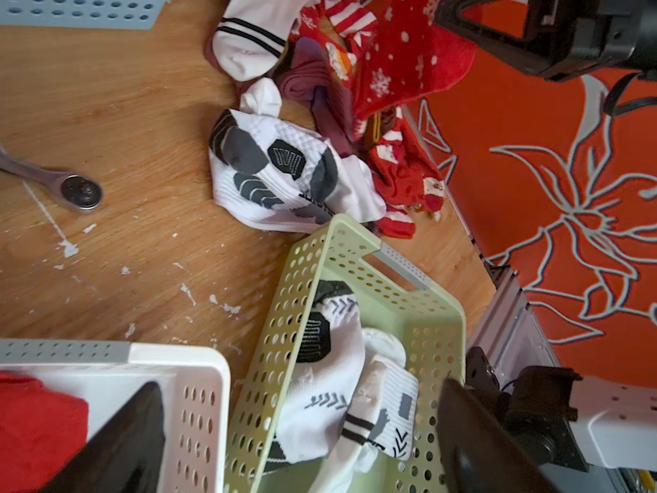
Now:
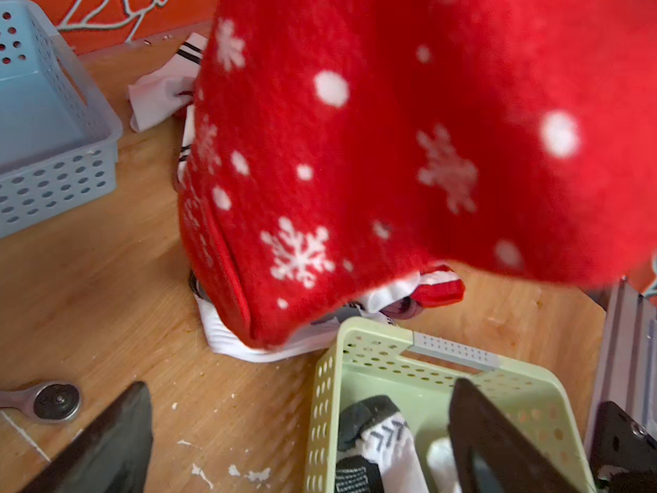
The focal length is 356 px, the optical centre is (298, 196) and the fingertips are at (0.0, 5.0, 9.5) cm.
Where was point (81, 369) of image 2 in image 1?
[100, 175]
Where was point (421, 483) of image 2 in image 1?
[360, 341]
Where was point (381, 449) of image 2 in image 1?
[335, 314]
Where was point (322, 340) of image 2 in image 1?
[307, 227]
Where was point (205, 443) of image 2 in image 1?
[194, 271]
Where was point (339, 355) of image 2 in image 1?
[329, 236]
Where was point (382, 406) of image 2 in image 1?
[341, 287]
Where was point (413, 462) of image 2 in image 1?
[357, 327]
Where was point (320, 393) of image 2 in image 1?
[295, 265]
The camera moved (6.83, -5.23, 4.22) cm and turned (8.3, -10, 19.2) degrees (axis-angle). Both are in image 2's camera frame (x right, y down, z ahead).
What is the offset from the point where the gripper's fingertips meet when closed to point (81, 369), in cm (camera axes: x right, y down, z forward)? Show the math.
Same point in image 1: (100, 175)
Lens distortion: small
Without the rotation = (100, 175) rotated by (-8.3, 10, -19.2) degrees = (184, 278)
Disparity in x = 184 − 81 = 103 px
Pixels from centre = 184 − 298 = -114 px
Depth = (focal length × move right − pixels from centre × move ahead) / disparity = (356 × 6.83 − (-114) × 4.22) / 103 = (2431.48 − (-481.08)) / 103 = 2912.56 / 103 = 28.3 cm
Right of the camera ≈ -17.3 cm
Down from the camera ≈ 12.9 cm
Offset = (right, down, depth) − fingertips = (-17.3, 12.9, 28.3) − (0.0, 5.0, 9.5) = (-17.3, 7.9, 18.8) cm
Between the fingers? no
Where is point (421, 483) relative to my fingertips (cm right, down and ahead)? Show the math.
Same point in image 1: (360, 341)
Lens distortion: small
Without the rotation = (360, 341) rotated by (-8.3, 10, -19.2) degrees = (494, 371)
Disparity in y = 371 − 483 = -112 px
Pixels from centre = 371 − 196 = 175 px
Depth = (focal length × move down − pixels from centre × move ahead) / disparity = (356 × (-5.23) − 175 × 4.22) / (-112) = (-1861.88 − 738.5) / (-112) = -2600.38 / (-112) = 23.2 cm
Right of the camera ≈ 8.0 cm
Down from the camera ≈ 17.6 cm
Offset = (right, down, depth) − fingertips = (8.0, 17.6, 23.2) − (0.0, 5.0, 9.5) = (8.0, 12.6, 13.7) cm
Between the fingers? no
